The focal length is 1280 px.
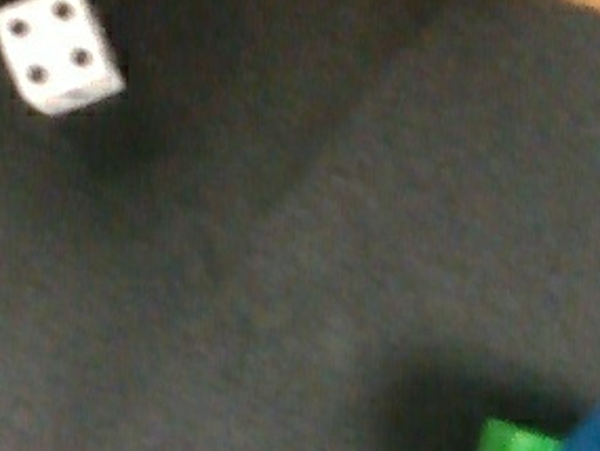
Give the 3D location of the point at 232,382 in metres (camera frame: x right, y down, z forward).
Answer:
(-0.012, 0.029, 0.234)

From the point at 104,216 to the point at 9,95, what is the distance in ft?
0.093

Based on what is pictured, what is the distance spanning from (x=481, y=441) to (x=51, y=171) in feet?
0.306

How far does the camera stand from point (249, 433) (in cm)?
23.3

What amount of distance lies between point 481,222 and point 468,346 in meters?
0.023

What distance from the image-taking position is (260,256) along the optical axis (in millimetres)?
236

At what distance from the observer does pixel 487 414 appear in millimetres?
232

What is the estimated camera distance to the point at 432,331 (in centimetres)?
23.3

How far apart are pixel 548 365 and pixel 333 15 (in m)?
0.075

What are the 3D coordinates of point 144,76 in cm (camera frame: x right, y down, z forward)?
(-2.9, -2.7, 23.9)

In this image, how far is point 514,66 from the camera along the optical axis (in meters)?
0.237

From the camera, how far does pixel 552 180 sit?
9.25 inches

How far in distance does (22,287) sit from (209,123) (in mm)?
46

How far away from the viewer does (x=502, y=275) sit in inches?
9.21

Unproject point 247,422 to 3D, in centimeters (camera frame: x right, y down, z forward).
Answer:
(-1.0, 3.6, 23.3)

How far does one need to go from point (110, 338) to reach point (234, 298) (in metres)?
0.024

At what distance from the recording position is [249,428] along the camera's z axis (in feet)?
0.764

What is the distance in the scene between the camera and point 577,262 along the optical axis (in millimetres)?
234
